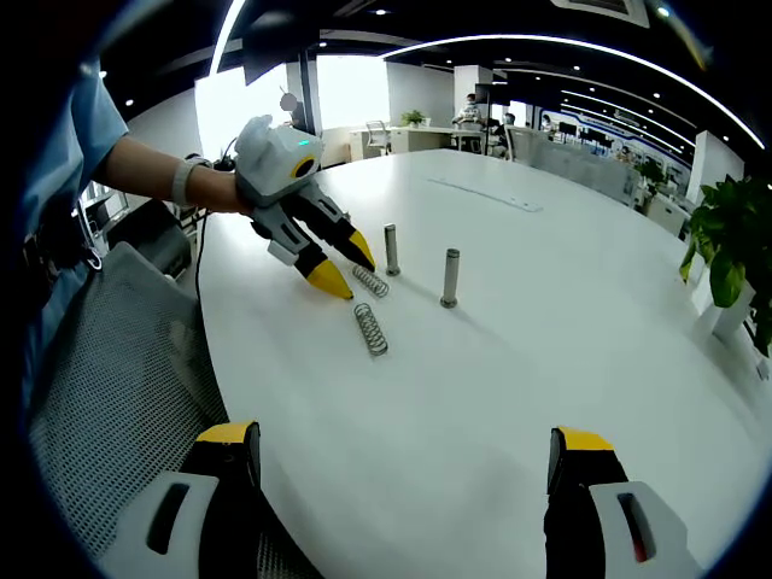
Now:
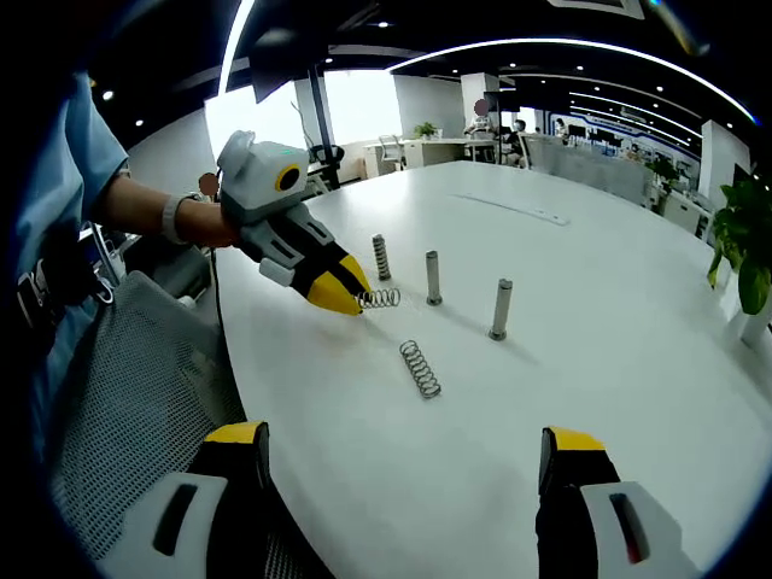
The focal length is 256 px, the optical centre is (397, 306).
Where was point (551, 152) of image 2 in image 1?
[538, 147]
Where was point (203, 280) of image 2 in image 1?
[183, 260]
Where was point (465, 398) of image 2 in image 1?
[410, 357]
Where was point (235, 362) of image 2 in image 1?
[208, 326]
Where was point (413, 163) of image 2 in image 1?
[398, 149]
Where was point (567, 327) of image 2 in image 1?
[520, 301]
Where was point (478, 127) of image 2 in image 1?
[466, 117]
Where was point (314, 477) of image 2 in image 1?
[268, 424]
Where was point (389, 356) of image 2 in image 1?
[344, 318]
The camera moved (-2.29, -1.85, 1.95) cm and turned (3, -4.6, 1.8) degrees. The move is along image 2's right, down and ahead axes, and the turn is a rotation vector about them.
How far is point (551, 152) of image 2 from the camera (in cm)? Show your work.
Same point in image 1: (538, 147)
Lens distortion: too large to triangulate
Depth ~ 82.1 cm
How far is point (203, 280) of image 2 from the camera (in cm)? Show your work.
Same point in image 1: (183, 260)
Lens distortion: too large to triangulate
Depth ~ 116.1 cm
